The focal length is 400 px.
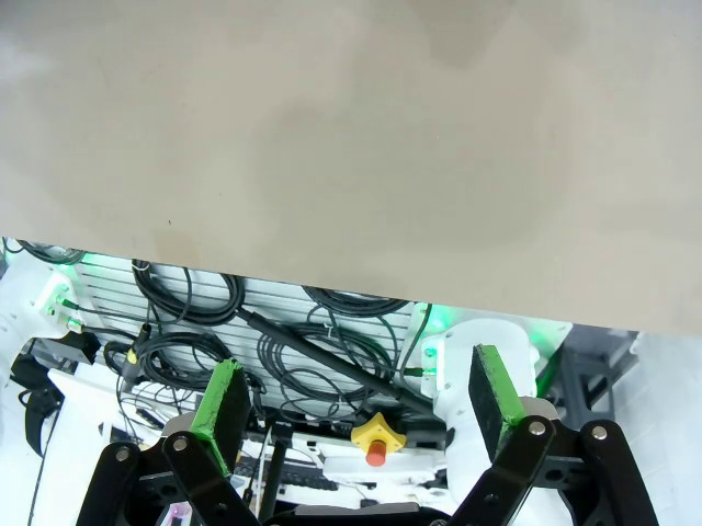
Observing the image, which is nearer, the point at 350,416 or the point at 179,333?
the point at 179,333

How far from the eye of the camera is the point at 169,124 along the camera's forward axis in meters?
0.25

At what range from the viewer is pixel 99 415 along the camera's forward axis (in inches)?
36.35

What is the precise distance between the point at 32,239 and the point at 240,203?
0.969 feet

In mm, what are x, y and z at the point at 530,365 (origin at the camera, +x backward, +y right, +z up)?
(-529, 257, -133)

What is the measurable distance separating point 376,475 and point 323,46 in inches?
30.86

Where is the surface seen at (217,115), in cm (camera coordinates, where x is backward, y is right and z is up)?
(-24.3, -9.0, 10.5)

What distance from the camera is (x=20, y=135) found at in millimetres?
261

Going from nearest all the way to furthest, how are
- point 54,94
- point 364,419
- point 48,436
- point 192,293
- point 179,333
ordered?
point 54,94 → point 192,293 → point 179,333 → point 364,419 → point 48,436

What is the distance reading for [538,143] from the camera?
227mm

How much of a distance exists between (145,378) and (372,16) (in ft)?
2.74

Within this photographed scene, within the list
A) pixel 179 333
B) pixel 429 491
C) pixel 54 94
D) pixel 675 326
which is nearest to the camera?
pixel 54 94

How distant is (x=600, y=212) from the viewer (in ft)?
0.82

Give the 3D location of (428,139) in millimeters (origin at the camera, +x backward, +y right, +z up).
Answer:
(-239, 48, 84)

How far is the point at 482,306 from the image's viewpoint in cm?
33.4

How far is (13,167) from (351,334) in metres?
0.51

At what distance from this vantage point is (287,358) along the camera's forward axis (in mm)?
687

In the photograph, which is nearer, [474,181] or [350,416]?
[474,181]

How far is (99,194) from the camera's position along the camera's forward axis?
301mm

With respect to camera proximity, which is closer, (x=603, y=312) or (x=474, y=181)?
(x=474, y=181)

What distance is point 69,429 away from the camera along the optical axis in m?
2.09

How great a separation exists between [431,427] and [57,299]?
2.505 ft

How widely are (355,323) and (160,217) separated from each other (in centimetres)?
35.2
